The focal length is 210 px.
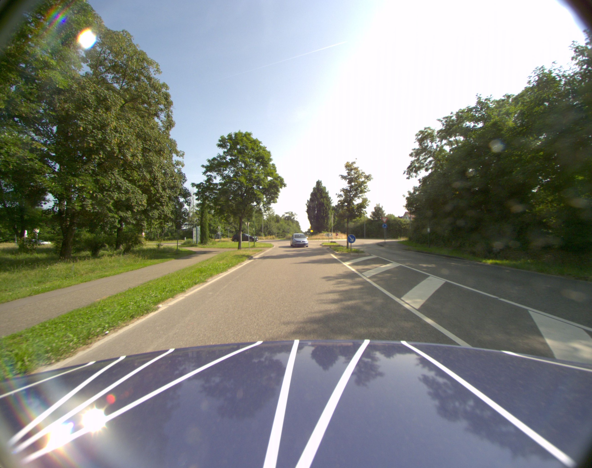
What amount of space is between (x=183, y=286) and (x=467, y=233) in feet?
63.9

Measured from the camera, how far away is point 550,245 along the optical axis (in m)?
11.2

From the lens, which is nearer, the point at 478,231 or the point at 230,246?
the point at 478,231

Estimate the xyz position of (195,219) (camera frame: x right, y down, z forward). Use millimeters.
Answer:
(-28535, -4660, 58266)

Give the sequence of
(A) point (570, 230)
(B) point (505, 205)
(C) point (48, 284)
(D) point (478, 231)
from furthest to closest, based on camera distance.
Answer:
(D) point (478, 231)
(B) point (505, 205)
(A) point (570, 230)
(C) point (48, 284)

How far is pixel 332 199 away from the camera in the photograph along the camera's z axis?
41849 millimetres

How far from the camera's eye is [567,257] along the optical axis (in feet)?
33.1

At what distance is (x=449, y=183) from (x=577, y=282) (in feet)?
33.9

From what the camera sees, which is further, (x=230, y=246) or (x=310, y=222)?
(x=310, y=222)

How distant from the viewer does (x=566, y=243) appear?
33.2 feet

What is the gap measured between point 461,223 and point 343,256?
12184 mm

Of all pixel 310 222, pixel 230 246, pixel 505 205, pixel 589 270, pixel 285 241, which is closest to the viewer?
pixel 589 270

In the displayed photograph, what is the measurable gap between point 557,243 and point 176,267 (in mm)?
19515

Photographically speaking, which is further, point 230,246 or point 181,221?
point 230,246

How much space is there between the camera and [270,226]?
72017mm

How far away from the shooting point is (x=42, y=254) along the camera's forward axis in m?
15.6

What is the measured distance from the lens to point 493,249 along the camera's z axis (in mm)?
13284

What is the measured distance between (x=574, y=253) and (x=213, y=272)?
56.4 ft

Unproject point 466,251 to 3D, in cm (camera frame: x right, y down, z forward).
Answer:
(1210, 109, 1488)

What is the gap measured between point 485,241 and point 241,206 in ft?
57.4

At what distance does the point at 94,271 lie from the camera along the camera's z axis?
9445 mm

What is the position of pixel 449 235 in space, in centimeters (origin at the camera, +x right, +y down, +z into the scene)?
(1334, -6, 1822)

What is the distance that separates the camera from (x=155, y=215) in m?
12.9
